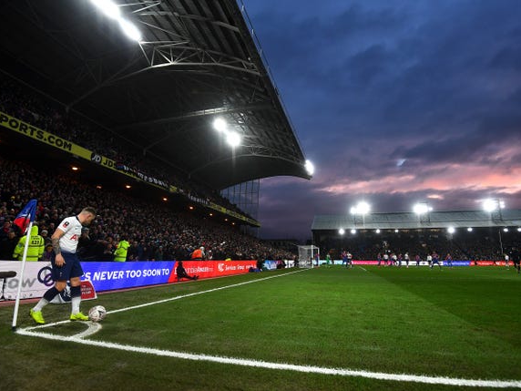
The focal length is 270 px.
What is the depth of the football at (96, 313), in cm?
492.2
